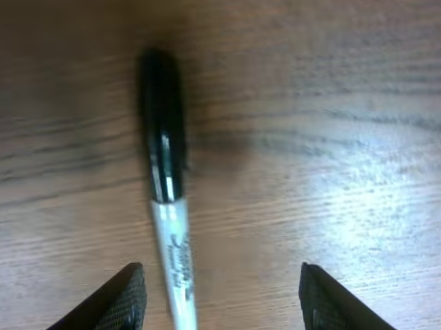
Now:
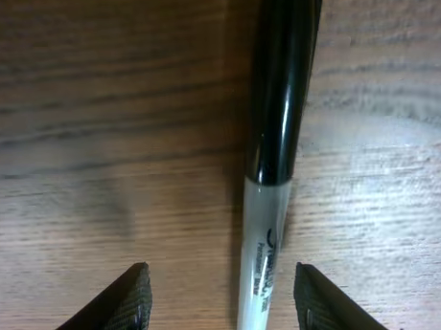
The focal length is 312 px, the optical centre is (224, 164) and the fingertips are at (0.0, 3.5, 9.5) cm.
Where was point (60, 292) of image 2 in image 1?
[28, 301]
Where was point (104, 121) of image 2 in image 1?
[46, 164]
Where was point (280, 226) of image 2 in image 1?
[182, 232]
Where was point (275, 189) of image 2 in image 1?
[173, 206]
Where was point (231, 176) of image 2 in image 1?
[147, 197]
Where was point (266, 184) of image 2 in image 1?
[165, 203]
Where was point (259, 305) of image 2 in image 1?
[183, 296]
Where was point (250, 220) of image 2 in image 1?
[162, 230]
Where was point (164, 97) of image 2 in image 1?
[89, 145]
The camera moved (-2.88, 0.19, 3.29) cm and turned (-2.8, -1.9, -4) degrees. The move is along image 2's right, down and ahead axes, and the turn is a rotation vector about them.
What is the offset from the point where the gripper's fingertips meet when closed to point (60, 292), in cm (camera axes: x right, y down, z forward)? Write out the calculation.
Same point in image 1: (28, 301)
Lens distortion: small
With the camera's turn undone = (28, 301) rotated by (2.8, 1.9, 4) degrees = (37, 268)
Disparity in y = 268 − 292 = -24 px
Pixels from centre = 268 − 164 = 104 px
Depth = (focal length × move down − pixels from centre × move ahead) ÷ disparity = (312 × 0.19 − 104 × 3.29) ÷ (-24) = (59.28 − 342.16) ÷ (-24) = -282.88 ÷ (-24) = 11.8 cm
Right of the camera = (x − centre x) × depth ÷ focal length = (60 − 224) × 11.8 ÷ 312 = -6.2 cm
Down from the camera = (y − centre y) × depth ÷ focal length = (292 − 164) × 11.8 ÷ 312 = 4.8 cm
Offset = (right, down, depth) − fingertips = (-6.2, 4.8, 11.8) − (0.0, 3.5, 9.5) = (-6.2, 1.3, 2.3) cm
Is that point where the fingertips would close? no
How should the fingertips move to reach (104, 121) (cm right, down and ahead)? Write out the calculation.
Same point in image 1: (46, 164)
Lens distortion: small
With the camera's turn undone = (46, 164) rotated by (2.8, 1.9, 4) degrees = (60, 137)
Disparity in x = 60 − 104 = -44 px
Pixels from centre = 60 − 224 = -164 px
Depth = (focal length × move right − pixels from centre × move ahead) ÷ disparity = (312 × (-2.88) − (-164) × 3.29) ÷ (-44) = (-898.56 − (-539.56)) ÷ (-44) = -359 ÷ (-44) = 8.2 cm
Right of the camera = (x − centre x) × depth ÷ focal length = (104 − 224) × 8.2 ÷ 312 = -3.2 cm
Down from the camera = (y − centre y) × depth ÷ focal length = (121 − 164) × 8.2 ÷ 312 = -1.1 cm
Offset = (right, down, depth) − fingertips = (-3.2, -1.1, 8.2) − (0.0, 3.5, 9.5) = (-3.2, -4.6, -1.3) cm
Is that point where the fingertips would close? no
